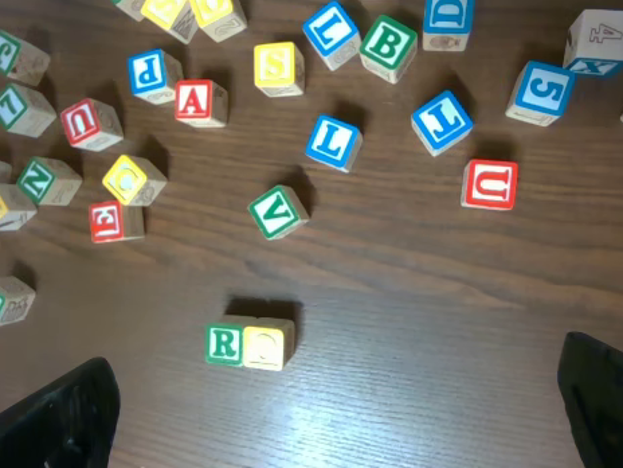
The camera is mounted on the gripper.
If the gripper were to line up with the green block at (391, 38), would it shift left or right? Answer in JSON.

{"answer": "right"}

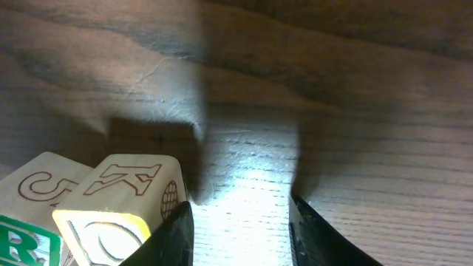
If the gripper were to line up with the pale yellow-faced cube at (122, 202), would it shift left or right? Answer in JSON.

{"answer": "left"}

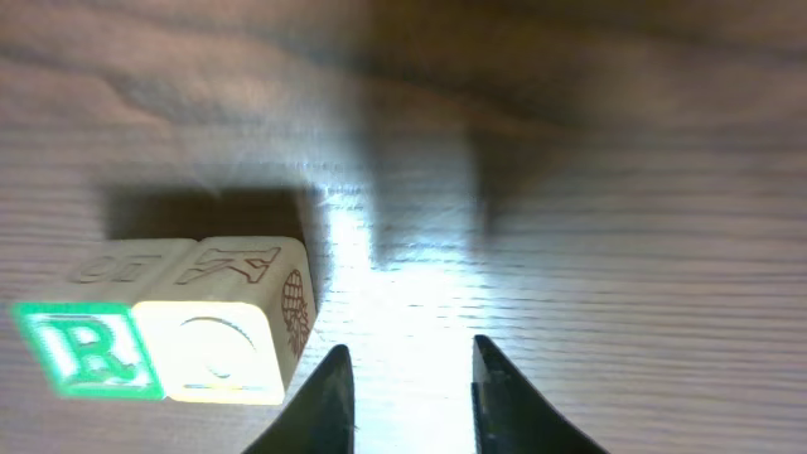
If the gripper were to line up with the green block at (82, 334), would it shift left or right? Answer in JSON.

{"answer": "left"}

